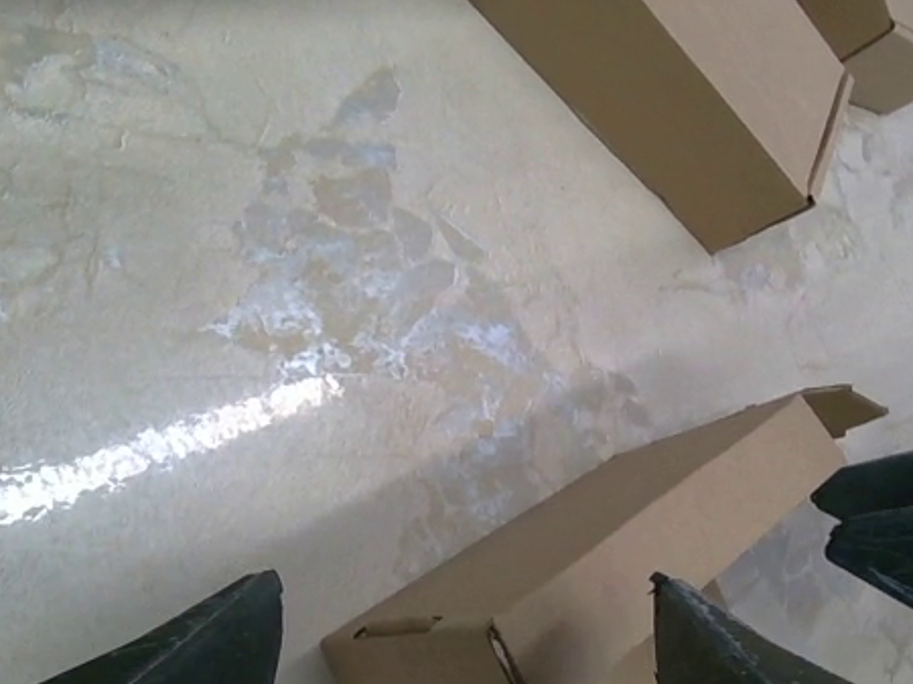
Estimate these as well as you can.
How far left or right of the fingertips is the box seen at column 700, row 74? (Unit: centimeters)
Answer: Right: 8.1 centimeters.
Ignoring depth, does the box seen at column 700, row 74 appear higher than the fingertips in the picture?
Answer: Yes.
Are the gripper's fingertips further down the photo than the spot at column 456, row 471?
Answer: Yes.
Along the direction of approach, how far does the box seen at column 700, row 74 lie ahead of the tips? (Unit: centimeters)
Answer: 21.8 centimeters.
